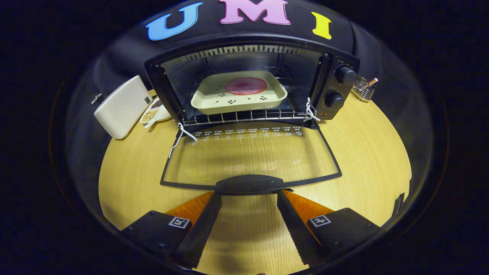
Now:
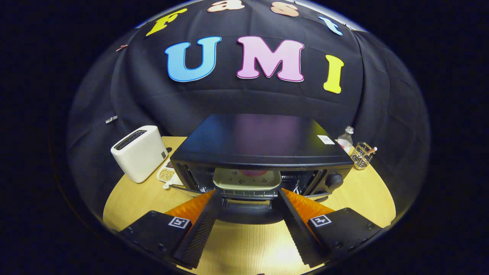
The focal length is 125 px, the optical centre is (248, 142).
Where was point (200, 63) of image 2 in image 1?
[181, 22]
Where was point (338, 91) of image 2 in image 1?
[329, 37]
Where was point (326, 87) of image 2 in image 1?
[315, 32]
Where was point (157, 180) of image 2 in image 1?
[140, 125]
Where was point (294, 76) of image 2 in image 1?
[280, 21]
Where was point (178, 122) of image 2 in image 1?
hidden
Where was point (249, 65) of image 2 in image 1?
[232, 14]
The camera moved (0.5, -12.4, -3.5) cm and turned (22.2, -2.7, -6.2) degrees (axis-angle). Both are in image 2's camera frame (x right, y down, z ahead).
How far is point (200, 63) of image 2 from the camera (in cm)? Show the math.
In image 1: (181, 22)
Lens distortion: too large to triangulate
Estimated depth: about 48.5 cm
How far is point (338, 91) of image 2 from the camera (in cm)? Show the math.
In image 1: (329, 37)
Lens distortion: too large to triangulate
Estimated depth: about 56.6 cm
